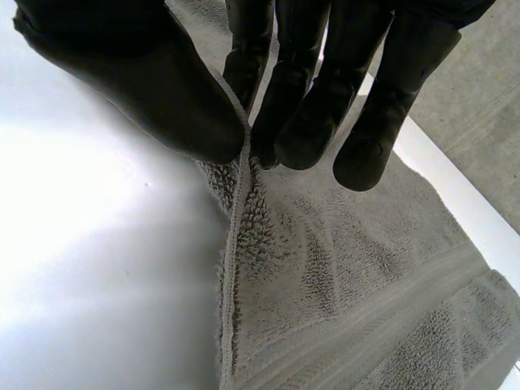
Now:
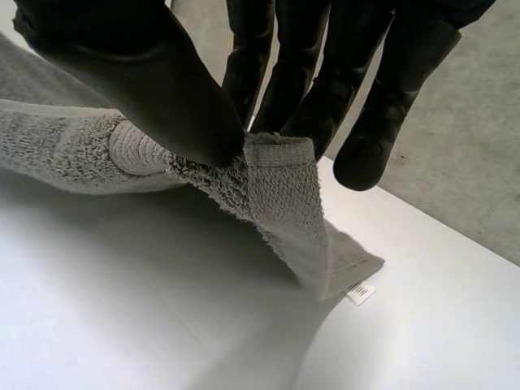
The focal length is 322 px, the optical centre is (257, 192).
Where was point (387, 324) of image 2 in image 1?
out of view
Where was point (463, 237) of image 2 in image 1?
out of view
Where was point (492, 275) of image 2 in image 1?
out of view
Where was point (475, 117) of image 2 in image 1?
out of view
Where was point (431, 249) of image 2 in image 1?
out of view
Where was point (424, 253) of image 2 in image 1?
out of view
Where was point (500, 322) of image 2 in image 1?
out of view
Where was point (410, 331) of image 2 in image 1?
out of view
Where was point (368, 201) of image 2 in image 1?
[513, 259]
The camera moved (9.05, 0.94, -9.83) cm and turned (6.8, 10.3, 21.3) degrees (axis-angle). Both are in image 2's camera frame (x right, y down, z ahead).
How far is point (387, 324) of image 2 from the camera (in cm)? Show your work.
In image 1: out of view, so can't triangulate
Depth by eye: about 35.6 cm
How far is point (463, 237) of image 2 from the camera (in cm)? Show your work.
In image 1: out of view, so can't triangulate
Depth by eye: about 59.3 cm
